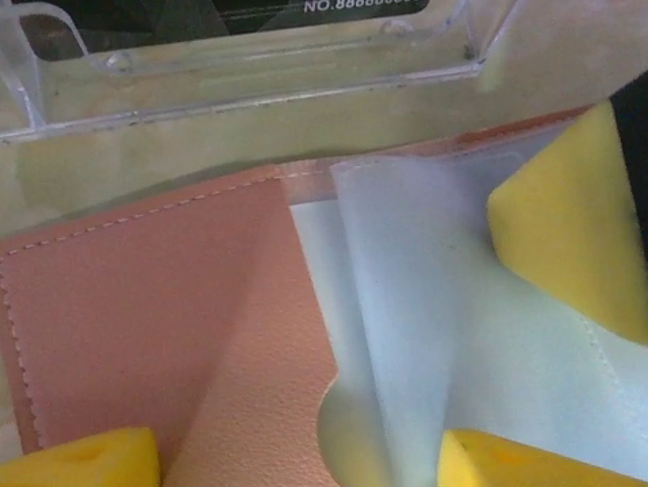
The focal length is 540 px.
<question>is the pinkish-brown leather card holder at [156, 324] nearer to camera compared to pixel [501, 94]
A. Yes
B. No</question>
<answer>A.</answer>
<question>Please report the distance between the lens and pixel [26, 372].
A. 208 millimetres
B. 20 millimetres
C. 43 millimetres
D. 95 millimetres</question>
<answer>D.</answer>
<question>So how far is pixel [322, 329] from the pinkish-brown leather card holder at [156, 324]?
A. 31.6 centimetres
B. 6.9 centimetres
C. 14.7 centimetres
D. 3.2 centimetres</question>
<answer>D.</answer>
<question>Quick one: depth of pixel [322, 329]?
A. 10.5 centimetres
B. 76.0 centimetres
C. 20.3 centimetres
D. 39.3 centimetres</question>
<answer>A.</answer>
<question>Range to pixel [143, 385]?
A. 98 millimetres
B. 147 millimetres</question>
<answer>A.</answer>
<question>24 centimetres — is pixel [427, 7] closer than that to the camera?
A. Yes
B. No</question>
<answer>A.</answer>
